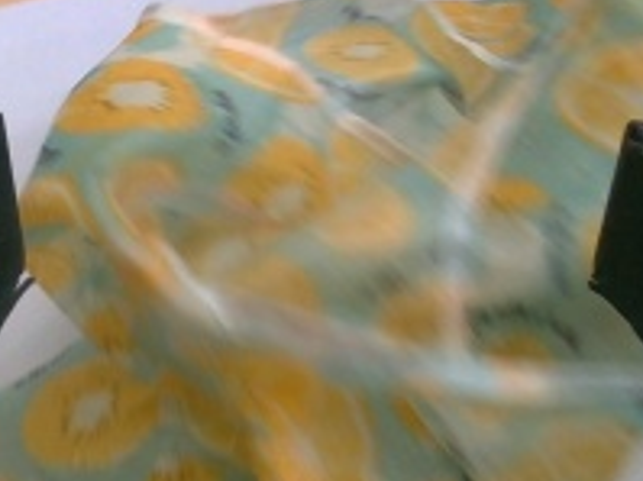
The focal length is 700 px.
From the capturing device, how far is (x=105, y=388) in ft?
0.821

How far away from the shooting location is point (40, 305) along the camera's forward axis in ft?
0.922

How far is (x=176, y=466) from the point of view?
9.45 inches

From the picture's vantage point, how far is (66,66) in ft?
1.239

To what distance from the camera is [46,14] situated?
404mm

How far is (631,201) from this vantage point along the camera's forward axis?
0.095 meters

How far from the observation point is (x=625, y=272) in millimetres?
97
